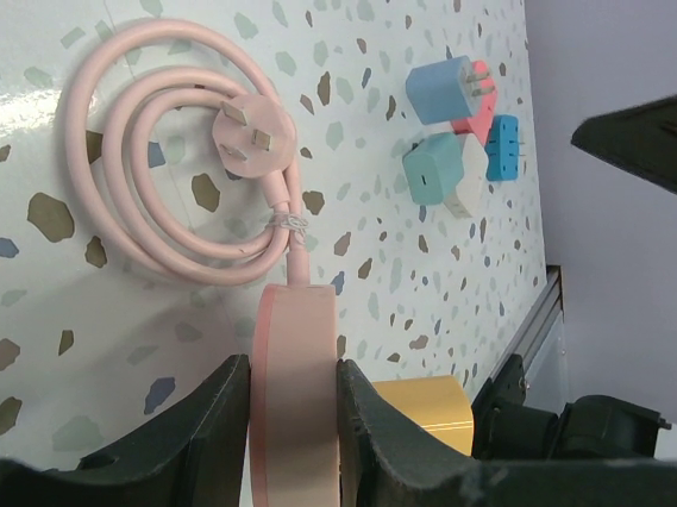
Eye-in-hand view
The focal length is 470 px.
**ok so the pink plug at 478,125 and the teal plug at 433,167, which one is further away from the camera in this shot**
pink plug

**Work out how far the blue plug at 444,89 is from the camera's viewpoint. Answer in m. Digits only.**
0.33

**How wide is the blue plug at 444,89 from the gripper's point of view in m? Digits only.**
0.05

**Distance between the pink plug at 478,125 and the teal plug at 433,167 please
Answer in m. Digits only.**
0.11

